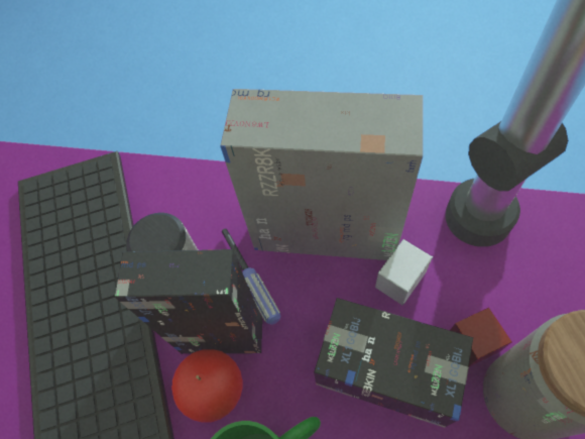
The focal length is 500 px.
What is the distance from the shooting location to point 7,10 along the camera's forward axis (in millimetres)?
2053

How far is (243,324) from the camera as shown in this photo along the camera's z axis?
41.6cm

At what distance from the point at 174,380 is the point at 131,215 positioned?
226 mm

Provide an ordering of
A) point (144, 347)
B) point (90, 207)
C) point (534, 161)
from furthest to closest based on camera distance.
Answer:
point (90, 207) → point (144, 347) → point (534, 161)

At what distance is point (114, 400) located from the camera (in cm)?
48.4

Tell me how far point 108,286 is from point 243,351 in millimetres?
168

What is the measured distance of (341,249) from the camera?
53.6 centimetres

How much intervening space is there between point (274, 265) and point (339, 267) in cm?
7.2

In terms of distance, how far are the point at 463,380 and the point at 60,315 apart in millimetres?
410

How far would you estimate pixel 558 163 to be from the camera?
4.972 ft

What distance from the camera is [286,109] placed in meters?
0.403

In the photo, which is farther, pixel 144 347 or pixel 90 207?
pixel 90 207

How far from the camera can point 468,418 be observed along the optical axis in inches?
18.39

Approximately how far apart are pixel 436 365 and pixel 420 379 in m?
0.019

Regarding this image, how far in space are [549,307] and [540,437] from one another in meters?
0.142

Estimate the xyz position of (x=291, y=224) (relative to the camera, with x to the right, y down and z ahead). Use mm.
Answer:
(-1, 5, 497)

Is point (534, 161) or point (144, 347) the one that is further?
point (144, 347)

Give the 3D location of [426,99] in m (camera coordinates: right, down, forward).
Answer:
(0.446, -0.401, 1.669)

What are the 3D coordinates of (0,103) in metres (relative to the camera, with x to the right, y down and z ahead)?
(-1.072, -0.426, 1.807)

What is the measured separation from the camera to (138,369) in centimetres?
49.3

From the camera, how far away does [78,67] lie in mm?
1865

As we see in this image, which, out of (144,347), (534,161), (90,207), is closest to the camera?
(534,161)
